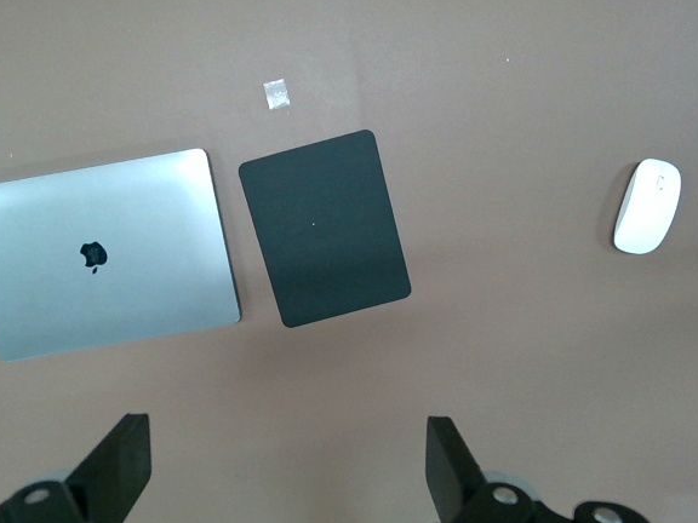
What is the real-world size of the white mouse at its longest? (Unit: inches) 4.4 inches
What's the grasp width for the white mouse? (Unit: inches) 2.4 inches
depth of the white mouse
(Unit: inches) 21.4 inches
